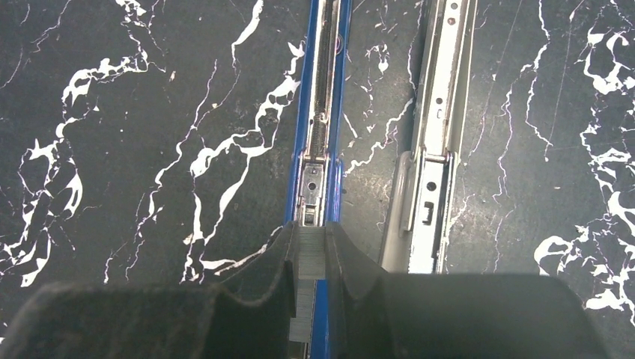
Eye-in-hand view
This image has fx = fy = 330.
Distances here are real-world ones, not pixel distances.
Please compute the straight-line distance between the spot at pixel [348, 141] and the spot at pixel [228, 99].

About 8.3 cm.

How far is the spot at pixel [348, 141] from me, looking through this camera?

It's 20.3 cm away.

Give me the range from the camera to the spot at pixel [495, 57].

I'd estimate 20.3 cm.

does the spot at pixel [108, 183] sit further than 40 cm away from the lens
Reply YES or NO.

NO.

